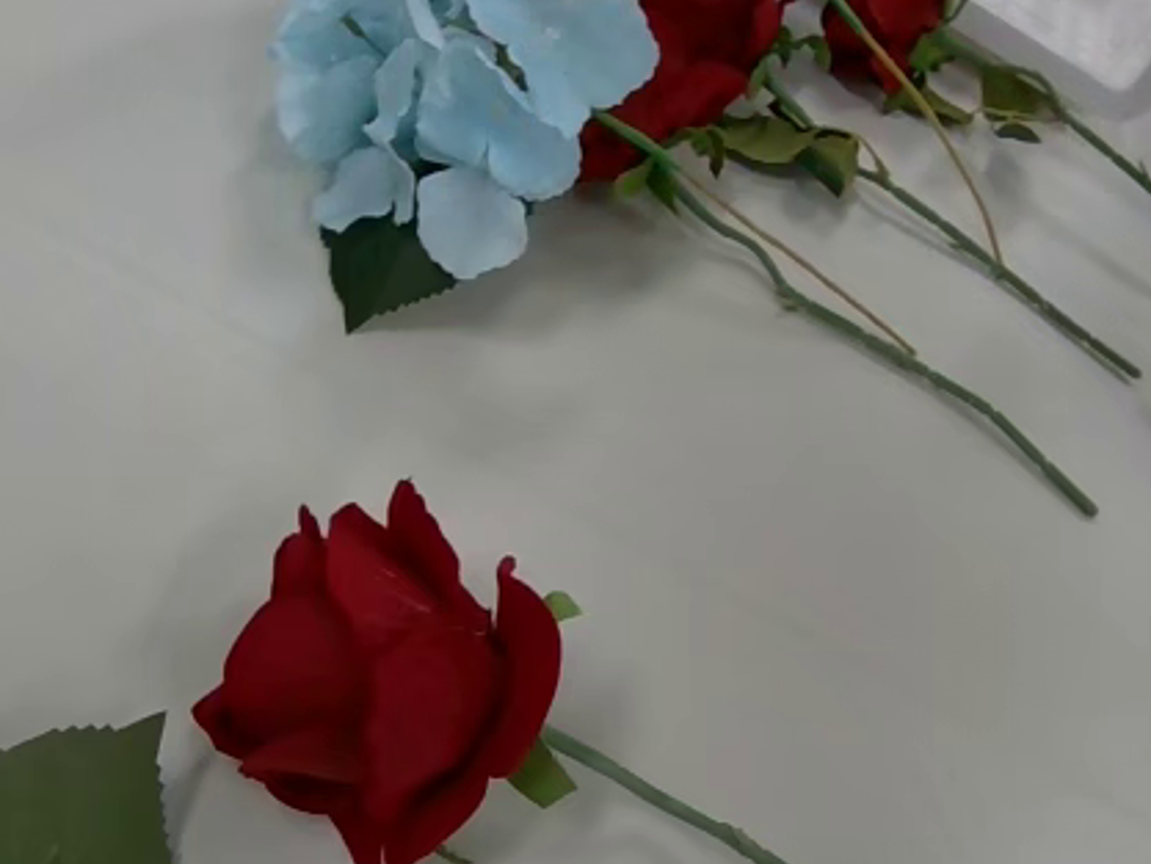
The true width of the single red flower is 72 millimetres.
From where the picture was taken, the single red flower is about 239 millimetres away.
